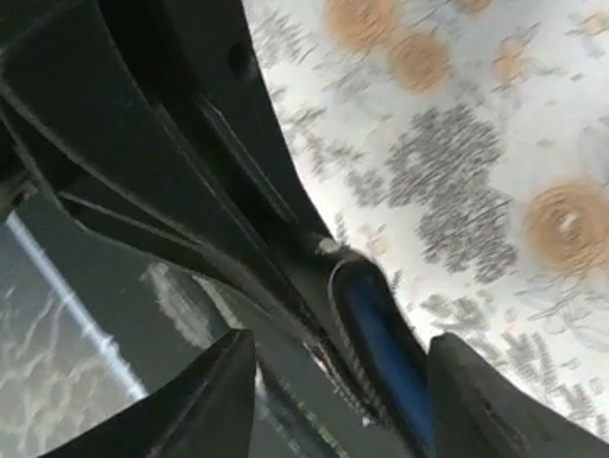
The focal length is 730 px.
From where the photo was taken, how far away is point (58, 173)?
17.7 cm

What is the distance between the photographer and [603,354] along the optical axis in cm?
30.7

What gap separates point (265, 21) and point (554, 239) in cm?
18.8

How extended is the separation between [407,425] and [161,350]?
27.5 cm

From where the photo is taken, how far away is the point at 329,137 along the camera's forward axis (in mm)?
372

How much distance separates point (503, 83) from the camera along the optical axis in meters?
0.328

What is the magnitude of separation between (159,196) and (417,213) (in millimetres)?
208

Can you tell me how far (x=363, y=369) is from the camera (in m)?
0.162

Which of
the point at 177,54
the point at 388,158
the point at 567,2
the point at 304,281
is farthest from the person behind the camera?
the point at 388,158

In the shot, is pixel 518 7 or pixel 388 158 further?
pixel 388 158

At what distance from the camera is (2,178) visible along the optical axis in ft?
0.627

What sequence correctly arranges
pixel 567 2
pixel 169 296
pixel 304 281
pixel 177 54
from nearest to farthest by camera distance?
1. pixel 177 54
2. pixel 304 281
3. pixel 567 2
4. pixel 169 296

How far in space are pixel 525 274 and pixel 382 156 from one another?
9.0 cm

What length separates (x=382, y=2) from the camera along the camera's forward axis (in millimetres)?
358

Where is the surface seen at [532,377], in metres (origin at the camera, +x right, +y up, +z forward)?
(0.103, -0.067, 0.322)

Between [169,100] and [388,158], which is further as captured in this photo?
[388,158]

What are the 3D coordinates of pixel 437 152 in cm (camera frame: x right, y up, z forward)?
(6.3, 3.6, 34.4)

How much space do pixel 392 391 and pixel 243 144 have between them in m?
0.065

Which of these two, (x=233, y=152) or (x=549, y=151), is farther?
(x=549, y=151)

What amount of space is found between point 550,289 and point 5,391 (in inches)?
14.14

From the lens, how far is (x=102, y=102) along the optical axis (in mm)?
137

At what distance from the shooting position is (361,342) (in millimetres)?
157

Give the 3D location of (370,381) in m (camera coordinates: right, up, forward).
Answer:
(0.015, -0.034, 0.163)
